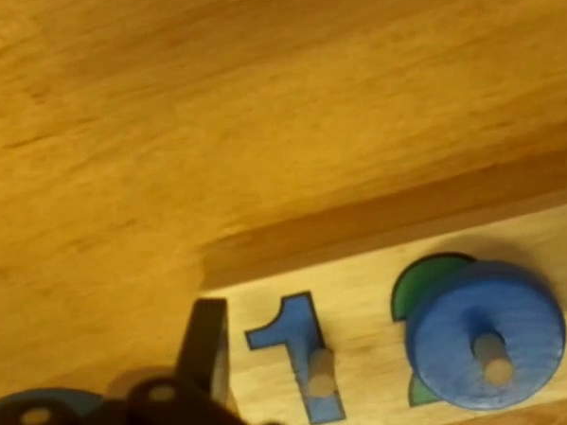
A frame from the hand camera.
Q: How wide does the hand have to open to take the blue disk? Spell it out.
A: Four centimetres
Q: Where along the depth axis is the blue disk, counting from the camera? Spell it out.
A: Sixteen centimetres
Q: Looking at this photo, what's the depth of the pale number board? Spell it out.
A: Eighteen centimetres
